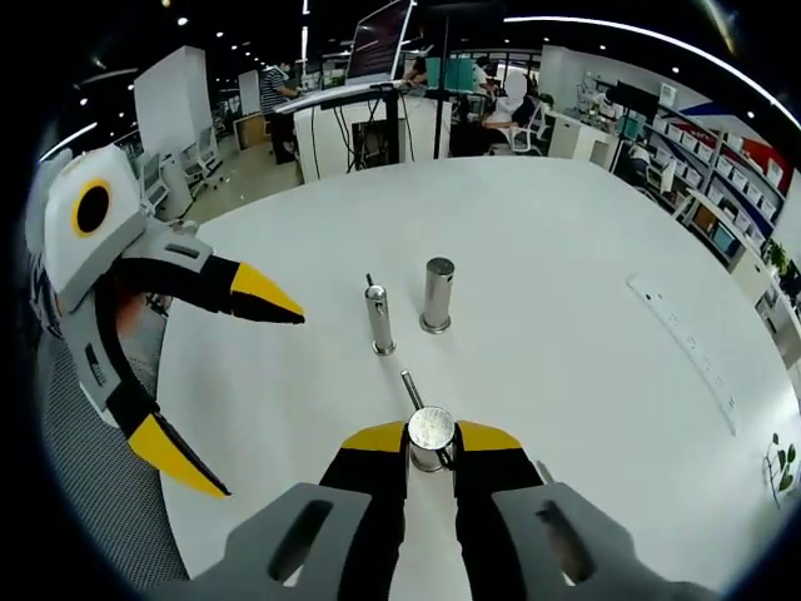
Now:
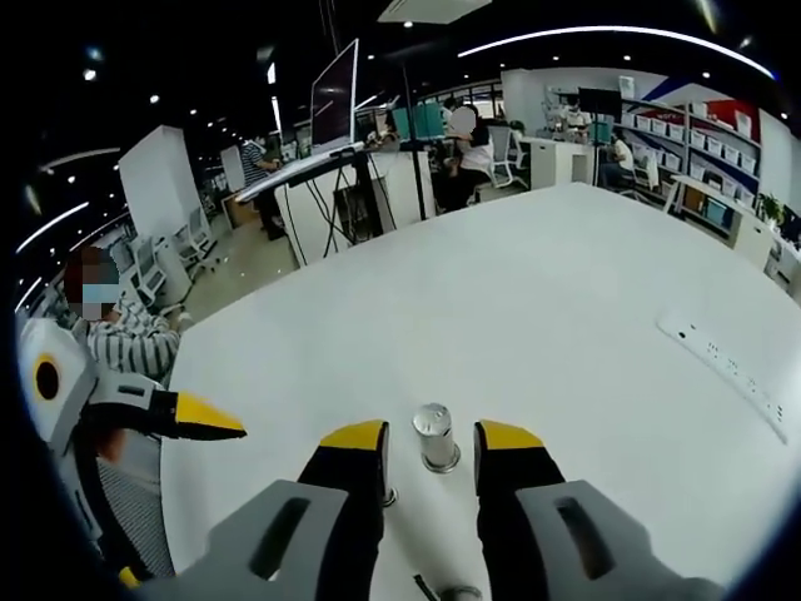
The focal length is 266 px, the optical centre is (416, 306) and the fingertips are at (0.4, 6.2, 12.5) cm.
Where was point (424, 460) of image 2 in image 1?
[421, 320]
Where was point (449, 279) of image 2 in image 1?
[459, 207]
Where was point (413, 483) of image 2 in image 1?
[411, 341]
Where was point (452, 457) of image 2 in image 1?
[444, 321]
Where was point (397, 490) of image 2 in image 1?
[396, 341]
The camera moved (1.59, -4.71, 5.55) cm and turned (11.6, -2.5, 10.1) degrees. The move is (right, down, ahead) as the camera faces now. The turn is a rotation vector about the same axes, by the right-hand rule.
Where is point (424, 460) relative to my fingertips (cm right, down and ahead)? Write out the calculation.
In image 1: (421, 320)
Lens distortion: too large to triangulate
Depth ~ 15.9 cm
Right of the camera ~ 0.6 cm
Down from the camera ~ 10.4 cm
Offset = (right, down, depth) - fingertips = (0.6, 10.4, 15.9) - (0.4, 6.2, 12.5) = (0.2, 4.2, 3.4) cm
Would closing now pinch that exact spot? no
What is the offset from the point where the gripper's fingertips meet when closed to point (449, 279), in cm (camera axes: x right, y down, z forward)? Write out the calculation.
In image 1: (459, 207)
Lens distortion: too large to triangulate
Depth ~ 33.7 cm
Right of the camera = (x - centre x) * depth / focal length = (449 - 416) * 33.7 / 266 = 4.2 cm
Down from the camera = (y - centre y) * depth / focal length = (279 - 306) * 33.7 / 266 = -3.4 cm
Offset = (right, down, depth) - fingertips = (4.2, -3.4, 33.7) - (0.4, 6.2, 12.5) = (3.8, -9.6, 21.2) cm
Would closing now pinch that exact spot? no
